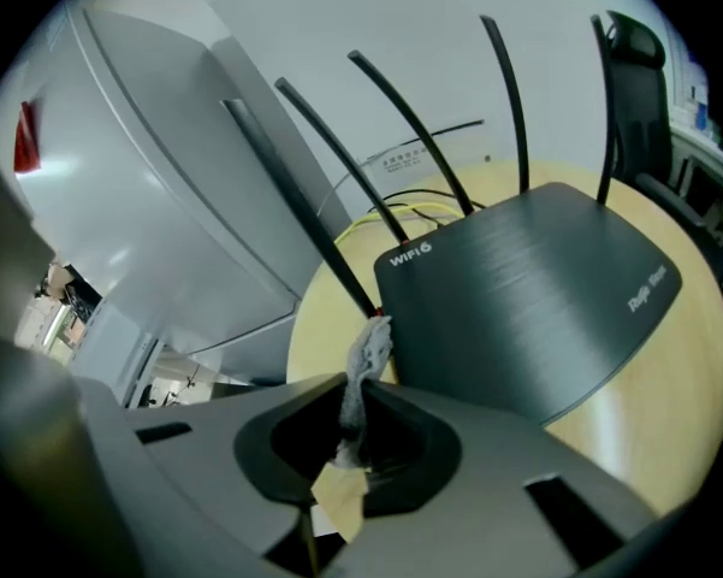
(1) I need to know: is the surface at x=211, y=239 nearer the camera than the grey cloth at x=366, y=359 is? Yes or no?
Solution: no
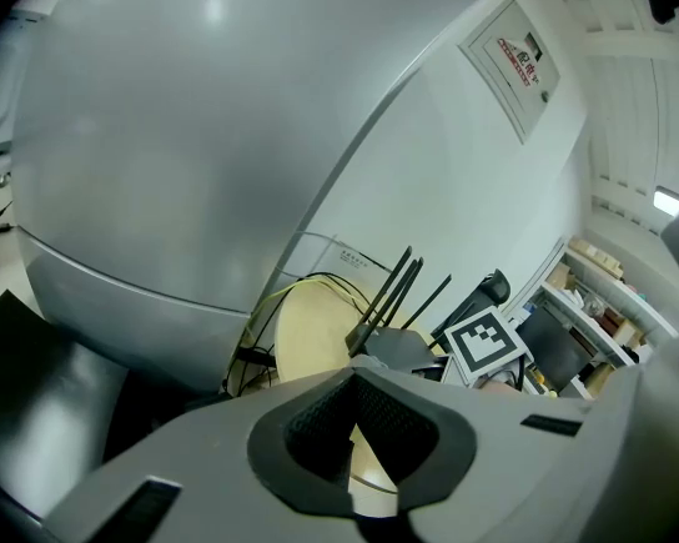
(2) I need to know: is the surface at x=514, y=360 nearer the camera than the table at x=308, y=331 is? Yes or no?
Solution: yes
